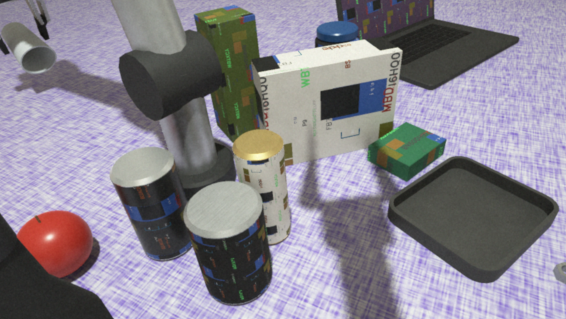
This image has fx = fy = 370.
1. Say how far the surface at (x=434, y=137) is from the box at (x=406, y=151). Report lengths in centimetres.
5.7
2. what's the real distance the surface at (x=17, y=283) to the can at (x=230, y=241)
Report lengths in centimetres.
16.3
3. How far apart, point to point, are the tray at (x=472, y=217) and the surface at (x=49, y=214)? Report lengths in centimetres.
49.1
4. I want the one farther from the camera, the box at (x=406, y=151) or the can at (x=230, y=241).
box
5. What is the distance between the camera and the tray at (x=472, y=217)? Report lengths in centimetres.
44.7
